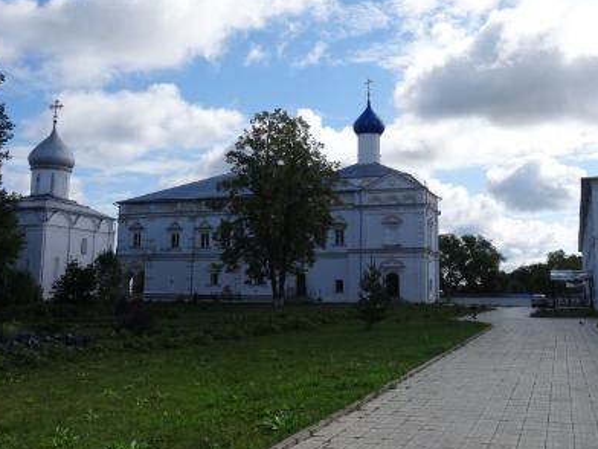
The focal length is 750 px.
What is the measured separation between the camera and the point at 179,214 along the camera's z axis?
69.0 m

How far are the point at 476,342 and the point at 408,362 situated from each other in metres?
6.59

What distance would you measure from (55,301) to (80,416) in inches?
1143

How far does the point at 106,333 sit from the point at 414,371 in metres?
11.6

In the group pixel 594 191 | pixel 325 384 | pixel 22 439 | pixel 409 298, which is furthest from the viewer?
pixel 409 298

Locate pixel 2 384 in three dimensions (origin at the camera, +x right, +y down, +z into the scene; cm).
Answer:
(-513, 275, 1338)

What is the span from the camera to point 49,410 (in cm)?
1024

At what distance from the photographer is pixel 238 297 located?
6517 centimetres

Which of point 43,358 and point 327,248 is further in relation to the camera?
point 327,248

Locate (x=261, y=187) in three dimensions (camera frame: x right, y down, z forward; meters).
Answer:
(-1.94, -1.97, 39.06)

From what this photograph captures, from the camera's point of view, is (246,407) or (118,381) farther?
(118,381)

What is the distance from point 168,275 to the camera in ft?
226

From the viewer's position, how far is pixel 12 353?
53.2ft

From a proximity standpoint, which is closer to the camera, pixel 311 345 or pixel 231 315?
pixel 311 345

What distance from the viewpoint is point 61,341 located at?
19689 millimetres

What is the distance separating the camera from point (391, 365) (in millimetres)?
14388

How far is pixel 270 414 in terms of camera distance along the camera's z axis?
364 inches

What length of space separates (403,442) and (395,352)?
950 centimetres

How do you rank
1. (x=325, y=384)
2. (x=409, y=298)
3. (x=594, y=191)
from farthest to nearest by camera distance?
(x=409, y=298) → (x=594, y=191) → (x=325, y=384)

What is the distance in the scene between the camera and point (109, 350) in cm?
1856

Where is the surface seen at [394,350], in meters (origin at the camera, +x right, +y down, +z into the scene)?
(2.27, 2.98, 17.85)

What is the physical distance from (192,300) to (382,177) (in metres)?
18.4

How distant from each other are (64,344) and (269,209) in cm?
2032
